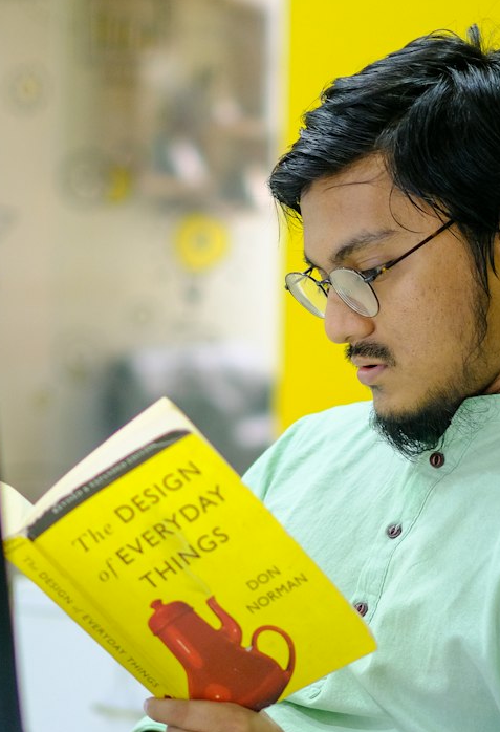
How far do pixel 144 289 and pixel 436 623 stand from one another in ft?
8.84

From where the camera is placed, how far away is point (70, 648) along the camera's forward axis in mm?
2650

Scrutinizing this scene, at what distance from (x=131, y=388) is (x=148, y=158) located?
61 cm

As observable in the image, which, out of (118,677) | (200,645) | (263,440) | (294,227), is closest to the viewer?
(200,645)

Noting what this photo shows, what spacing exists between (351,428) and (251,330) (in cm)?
220

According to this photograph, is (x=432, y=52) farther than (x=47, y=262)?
No

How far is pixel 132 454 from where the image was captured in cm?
121

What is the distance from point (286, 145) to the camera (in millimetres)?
3957

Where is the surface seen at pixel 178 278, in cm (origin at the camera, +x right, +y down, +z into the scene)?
(-19, -23, 408)

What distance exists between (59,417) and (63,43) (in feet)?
3.26

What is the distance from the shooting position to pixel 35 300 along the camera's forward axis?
420 cm

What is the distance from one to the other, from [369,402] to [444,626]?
1.34 ft

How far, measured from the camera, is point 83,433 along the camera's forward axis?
418 centimetres

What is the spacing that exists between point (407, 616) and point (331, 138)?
1.69ft

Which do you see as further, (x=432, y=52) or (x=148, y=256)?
(x=148, y=256)

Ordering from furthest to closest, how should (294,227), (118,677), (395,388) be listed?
1. (118,677)
2. (294,227)
3. (395,388)

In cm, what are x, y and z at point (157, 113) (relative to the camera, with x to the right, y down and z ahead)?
(-24, -66, 410)

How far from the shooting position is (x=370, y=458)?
5.82ft

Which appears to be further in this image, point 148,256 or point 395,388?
point 148,256

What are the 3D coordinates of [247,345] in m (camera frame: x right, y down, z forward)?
(-0.01, -0.05, 4.04)

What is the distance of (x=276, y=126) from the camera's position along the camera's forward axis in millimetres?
4005

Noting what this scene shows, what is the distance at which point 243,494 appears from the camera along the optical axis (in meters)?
1.22

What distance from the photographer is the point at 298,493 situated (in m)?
1.81
